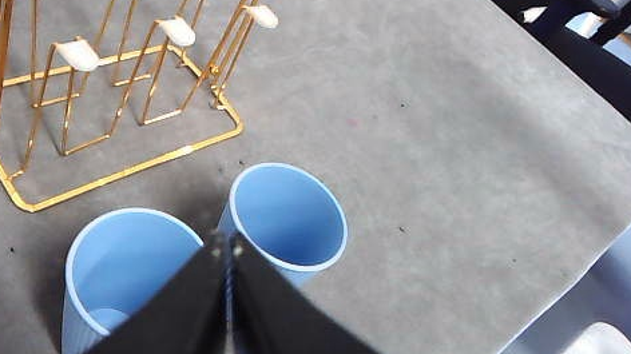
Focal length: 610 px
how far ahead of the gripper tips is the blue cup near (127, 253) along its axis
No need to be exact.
21 centimeters.
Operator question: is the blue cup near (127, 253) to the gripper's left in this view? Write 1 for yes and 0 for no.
1
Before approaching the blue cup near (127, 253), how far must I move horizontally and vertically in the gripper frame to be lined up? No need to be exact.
6 centimeters to the left; 13 centimeters down.
